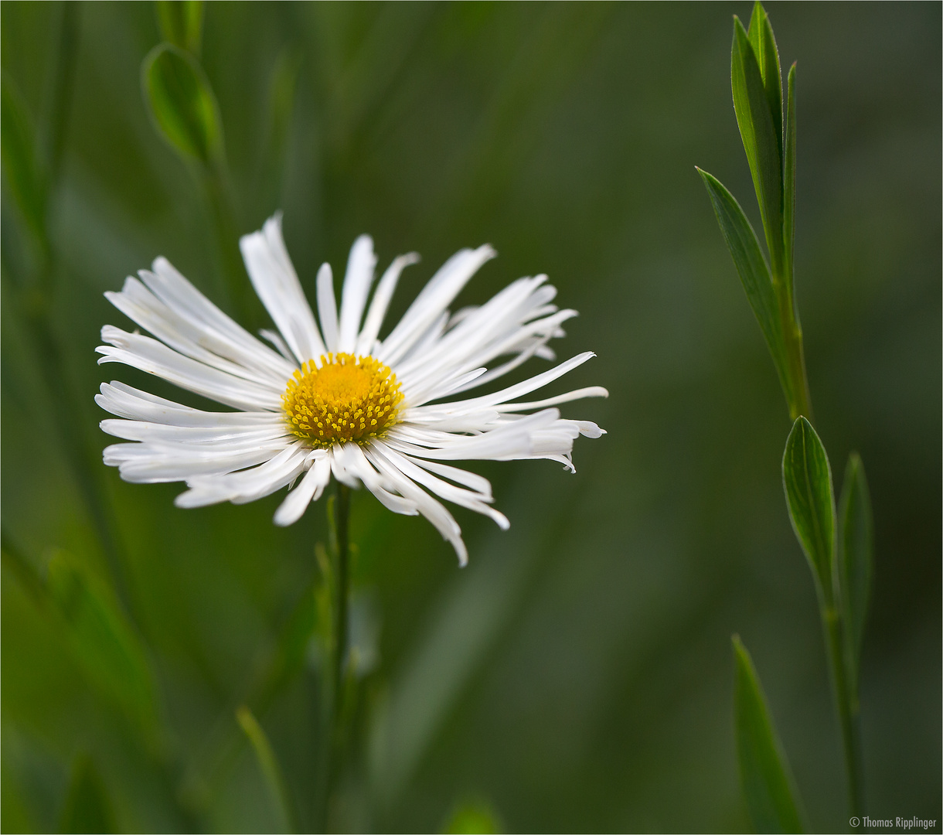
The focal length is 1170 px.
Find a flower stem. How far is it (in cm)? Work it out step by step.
Position in the image: (338, 656)
Edge pixels: (327, 829), (344, 487)
Size in pixels = √((344 − 327)² + (829 − 487)²) = 342 px
Real size ≈ 2.8 cm
Depth = focal length × real size / size in pixels = 1170 × 2.8 / 342 = 9.6 cm
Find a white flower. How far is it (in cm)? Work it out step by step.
Position in the image: (337, 386)
Edge pixels: (103, 386), (604, 390)
Size in pixels = √((604 − 103)² + (390 − 386)²) = 501 px
Real size ≈ 4.7 cm
Depth = focal length × real size / size in pixels = 1170 × 4.7 / 501 = 11.0 cm
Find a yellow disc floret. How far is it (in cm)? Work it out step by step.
Position in the image: (342, 399)
Edge pixels: (283, 407), (399, 390)
Size in pixels = √((399 − 283)² + (407 − 390)²) = 117 px
Real size ≈ 1.1 cm
Depth = focal length × real size / size in pixels = 1170 × 1.1 / 117 = 11.0 cm
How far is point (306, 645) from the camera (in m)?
0.119
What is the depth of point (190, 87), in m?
0.111
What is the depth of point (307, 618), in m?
0.116
